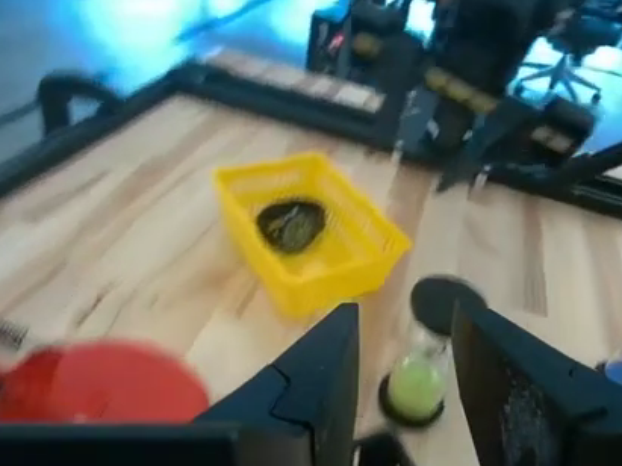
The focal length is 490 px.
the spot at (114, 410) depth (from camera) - 11.2 inches
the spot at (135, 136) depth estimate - 22.6 inches
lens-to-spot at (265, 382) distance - 2.7 inches
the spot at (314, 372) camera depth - 2.8 inches
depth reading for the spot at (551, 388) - 2.5 inches
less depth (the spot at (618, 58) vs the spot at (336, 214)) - The spot at (336, 214)
